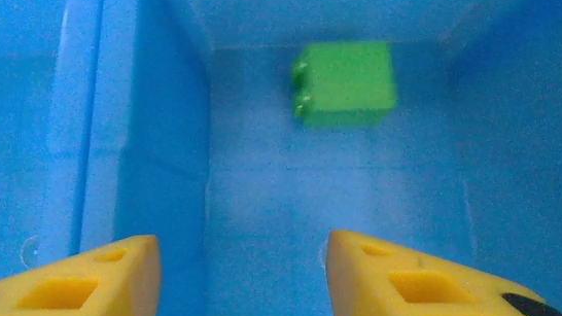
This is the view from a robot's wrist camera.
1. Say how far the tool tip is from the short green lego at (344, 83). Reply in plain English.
Distance is 4.2 inches.
